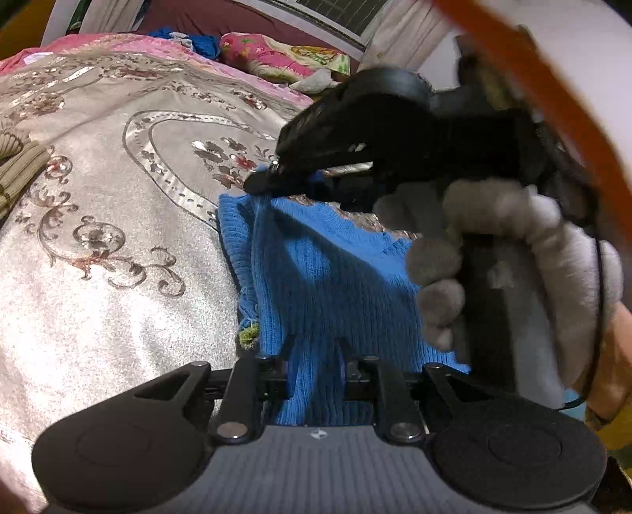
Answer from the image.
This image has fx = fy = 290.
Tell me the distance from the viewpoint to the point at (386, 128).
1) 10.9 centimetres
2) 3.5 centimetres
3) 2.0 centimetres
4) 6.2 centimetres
1)
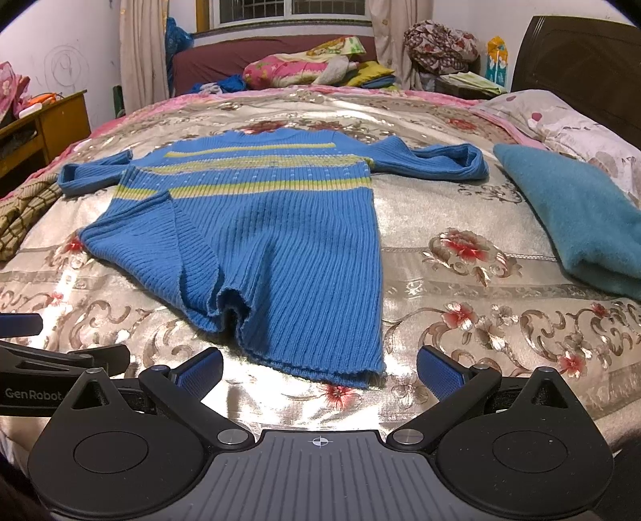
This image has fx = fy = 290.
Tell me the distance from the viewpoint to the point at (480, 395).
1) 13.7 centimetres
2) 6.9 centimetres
2)
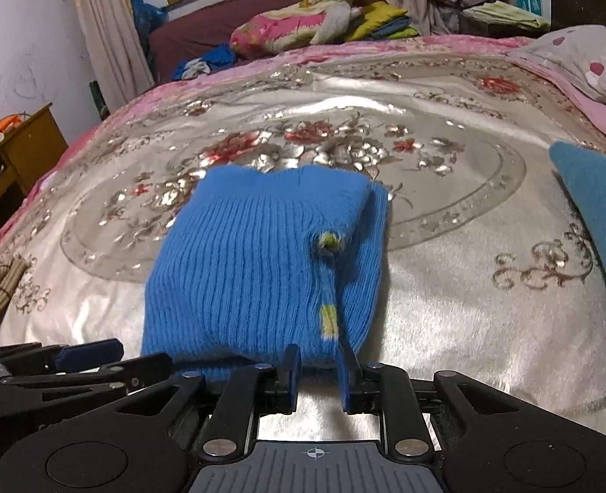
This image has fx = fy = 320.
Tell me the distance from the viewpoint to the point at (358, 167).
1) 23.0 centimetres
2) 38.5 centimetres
2)
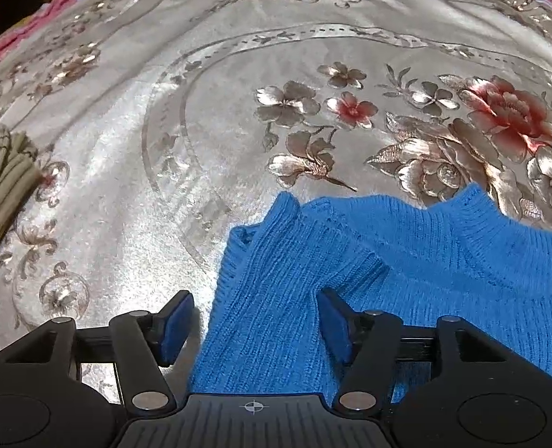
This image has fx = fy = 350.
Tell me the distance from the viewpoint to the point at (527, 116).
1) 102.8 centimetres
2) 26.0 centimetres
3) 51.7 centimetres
2)
